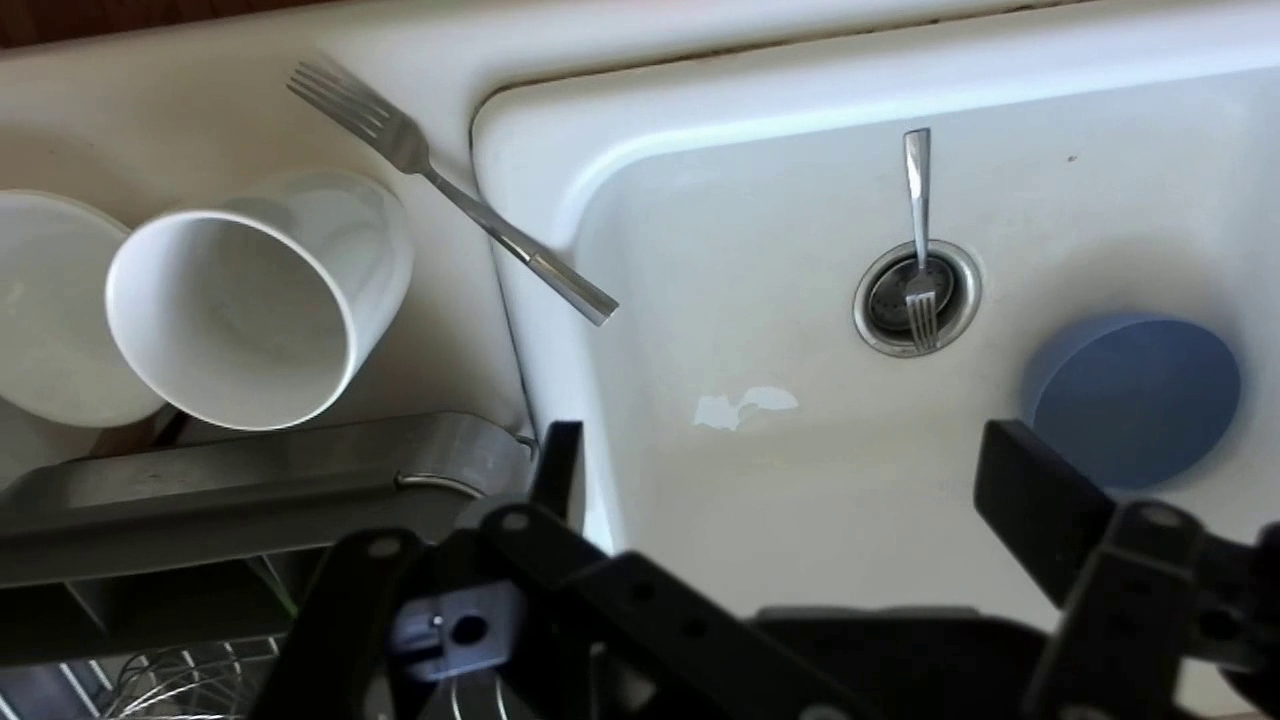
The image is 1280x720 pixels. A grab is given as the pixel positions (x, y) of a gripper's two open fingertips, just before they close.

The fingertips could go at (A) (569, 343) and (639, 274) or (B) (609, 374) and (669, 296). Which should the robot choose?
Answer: A

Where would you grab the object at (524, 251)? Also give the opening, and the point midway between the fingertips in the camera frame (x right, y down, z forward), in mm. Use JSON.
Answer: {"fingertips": [[538, 323], [604, 245]], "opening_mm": 62, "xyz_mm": [-43, -46, 423]}

